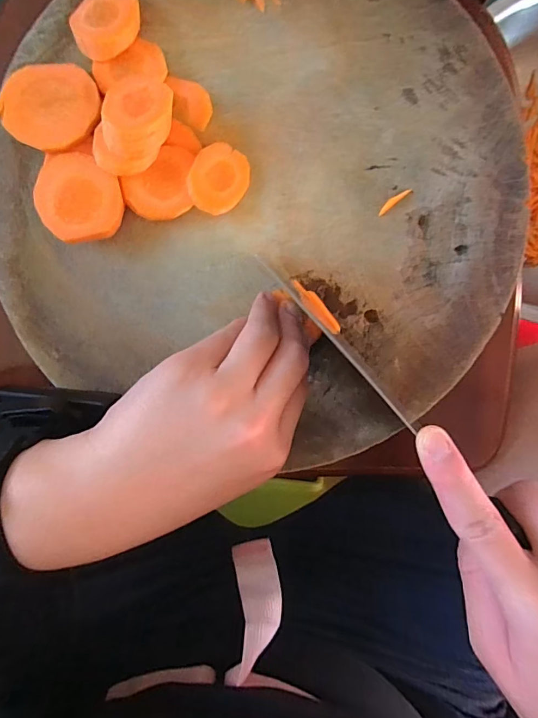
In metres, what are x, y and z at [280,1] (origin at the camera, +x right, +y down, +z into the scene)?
(0.007, -0.219, 0.245)

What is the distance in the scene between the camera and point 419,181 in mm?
266

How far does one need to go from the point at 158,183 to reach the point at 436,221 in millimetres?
177

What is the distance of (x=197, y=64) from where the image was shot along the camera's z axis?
9.71 inches

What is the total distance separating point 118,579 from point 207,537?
0.087m

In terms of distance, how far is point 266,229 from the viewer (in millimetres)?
266

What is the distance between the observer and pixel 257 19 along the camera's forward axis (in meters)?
0.247

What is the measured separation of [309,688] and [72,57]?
1.461ft

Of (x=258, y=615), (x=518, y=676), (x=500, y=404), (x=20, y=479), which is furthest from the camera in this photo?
(x=500, y=404)

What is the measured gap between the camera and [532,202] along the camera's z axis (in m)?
0.548

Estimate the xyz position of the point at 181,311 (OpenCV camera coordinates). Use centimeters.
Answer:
(-5.8, -3.2, 27.2)

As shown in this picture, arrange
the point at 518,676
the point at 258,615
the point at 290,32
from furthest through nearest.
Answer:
1. the point at 258,615
2. the point at 290,32
3. the point at 518,676

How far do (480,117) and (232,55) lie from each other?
0.524 ft

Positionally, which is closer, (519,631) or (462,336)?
(519,631)

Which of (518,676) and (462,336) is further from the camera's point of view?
(462,336)

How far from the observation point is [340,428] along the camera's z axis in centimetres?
29.1

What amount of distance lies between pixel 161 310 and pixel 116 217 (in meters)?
0.063

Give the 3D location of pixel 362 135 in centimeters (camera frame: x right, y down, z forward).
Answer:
(5.9, -14.1, 26.0)

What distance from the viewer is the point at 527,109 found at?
21.03 inches

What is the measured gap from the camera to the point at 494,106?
26.2cm

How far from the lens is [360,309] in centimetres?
27.7

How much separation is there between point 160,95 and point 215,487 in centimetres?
21.1
